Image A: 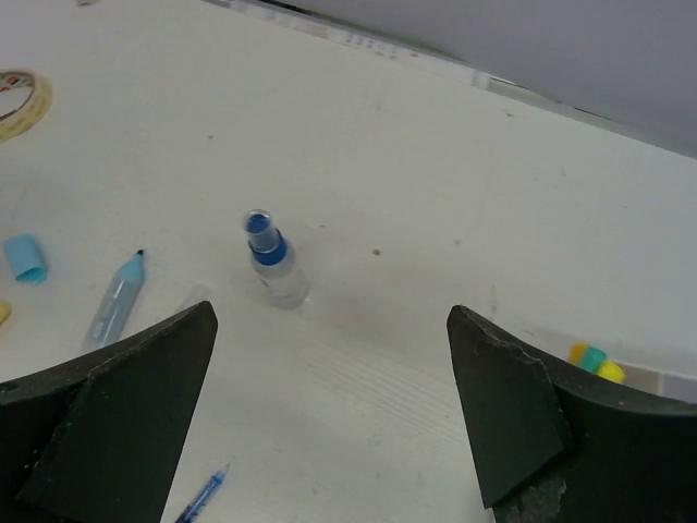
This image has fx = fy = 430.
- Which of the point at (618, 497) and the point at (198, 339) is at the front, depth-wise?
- The point at (618, 497).
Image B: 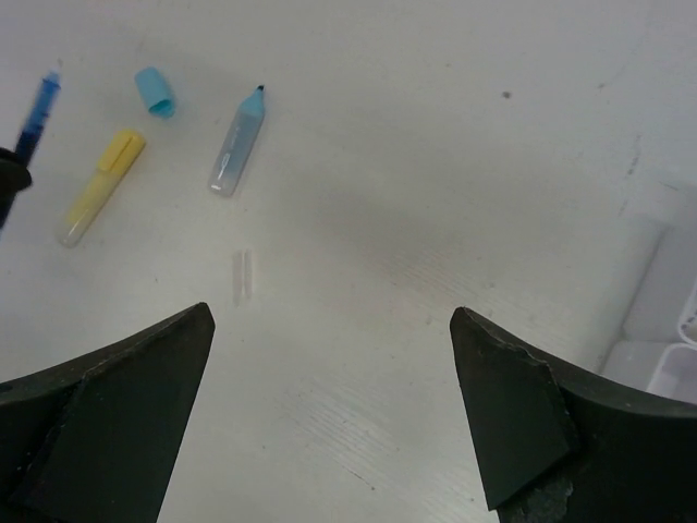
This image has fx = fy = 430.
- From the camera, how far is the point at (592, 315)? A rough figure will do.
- Around 0.31 metres.
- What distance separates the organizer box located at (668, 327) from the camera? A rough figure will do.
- Around 0.25 metres.
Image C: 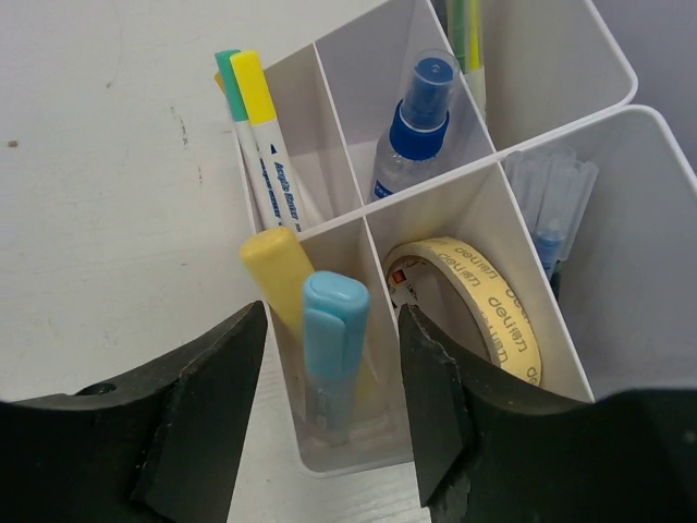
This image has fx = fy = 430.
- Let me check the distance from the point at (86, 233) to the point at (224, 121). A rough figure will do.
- Around 0.12 metres.
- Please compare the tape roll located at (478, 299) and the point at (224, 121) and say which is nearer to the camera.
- The tape roll located at (478, 299).
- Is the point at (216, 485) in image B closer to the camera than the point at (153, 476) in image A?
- Nope.
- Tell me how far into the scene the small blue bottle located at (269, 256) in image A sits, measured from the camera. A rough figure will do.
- Around 0.27 metres.
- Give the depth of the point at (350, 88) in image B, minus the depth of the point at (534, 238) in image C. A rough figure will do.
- 0.21 metres.
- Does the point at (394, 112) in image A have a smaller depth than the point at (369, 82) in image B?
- Nope.
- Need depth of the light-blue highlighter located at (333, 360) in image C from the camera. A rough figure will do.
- Around 0.14 metres.
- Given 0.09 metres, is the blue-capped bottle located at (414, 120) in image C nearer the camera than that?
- Nope.
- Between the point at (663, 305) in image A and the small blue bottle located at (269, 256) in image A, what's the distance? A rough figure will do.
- Around 0.33 metres.
